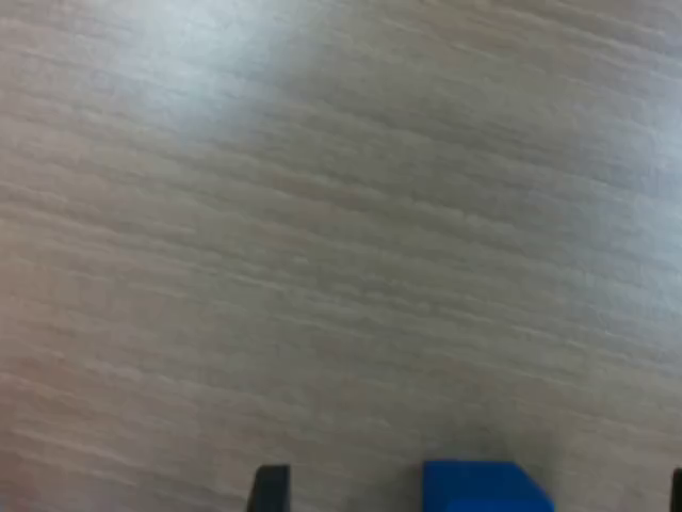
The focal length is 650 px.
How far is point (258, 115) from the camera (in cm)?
16.7
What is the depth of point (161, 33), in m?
0.17
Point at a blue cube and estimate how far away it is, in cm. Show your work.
Location: (458, 485)
Opposite edges: (423, 485), (537, 485)
Span in the image = 537 - 423 = 114 px
Actual span ~ 2.8 cm
Depth = focal length * actual span / span in the image = 650 * 2.8 / 114 = 16.0 cm
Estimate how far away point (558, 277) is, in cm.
17.3
